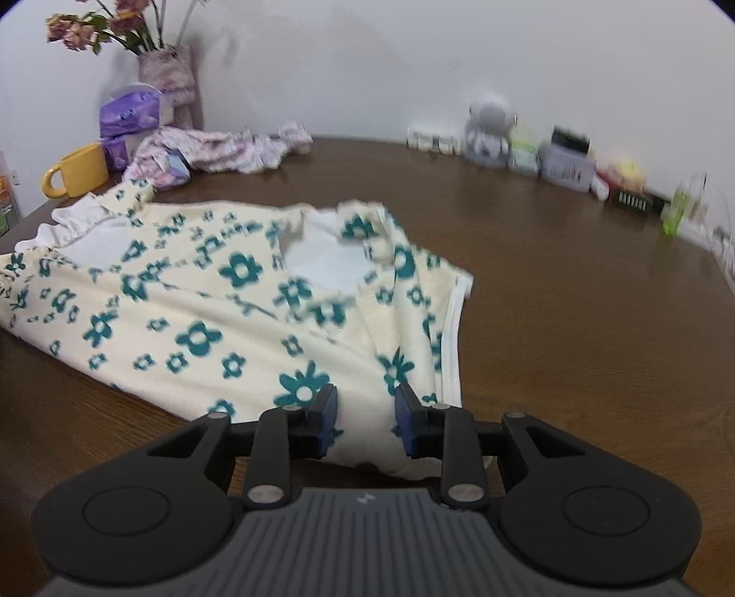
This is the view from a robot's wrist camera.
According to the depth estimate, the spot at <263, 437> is 3.1 in from the camera.
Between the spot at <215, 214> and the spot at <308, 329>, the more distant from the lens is the spot at <215, 214>.
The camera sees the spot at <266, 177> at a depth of 17.1 in.
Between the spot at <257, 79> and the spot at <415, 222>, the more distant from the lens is the spot at <257, 79>.
